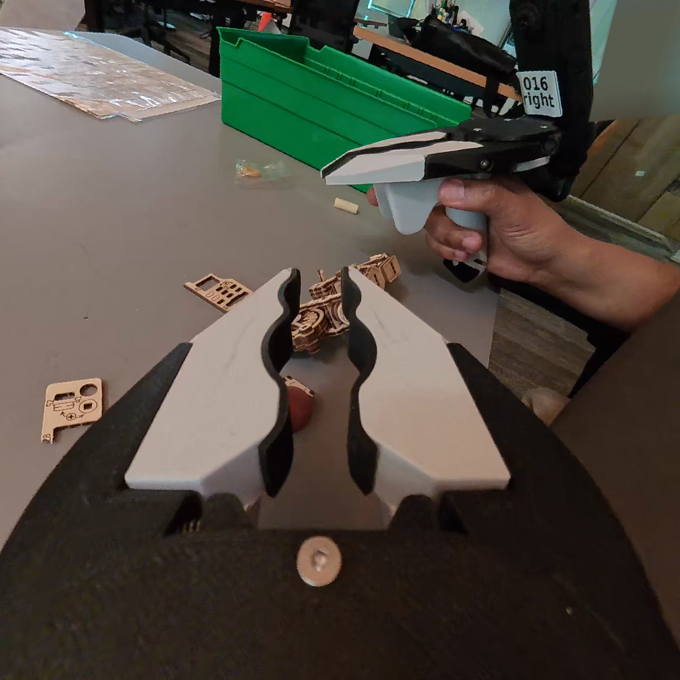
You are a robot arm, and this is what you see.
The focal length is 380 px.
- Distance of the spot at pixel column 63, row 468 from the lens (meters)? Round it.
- 0.07 m
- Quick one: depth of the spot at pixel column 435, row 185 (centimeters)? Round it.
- 26 cm
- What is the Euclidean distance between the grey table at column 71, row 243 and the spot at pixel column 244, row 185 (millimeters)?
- 178 mm
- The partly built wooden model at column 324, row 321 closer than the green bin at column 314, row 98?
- Yes
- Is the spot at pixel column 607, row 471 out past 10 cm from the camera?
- Yes
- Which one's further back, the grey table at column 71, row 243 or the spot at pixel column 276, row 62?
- The spot at pixel column 276, row 62
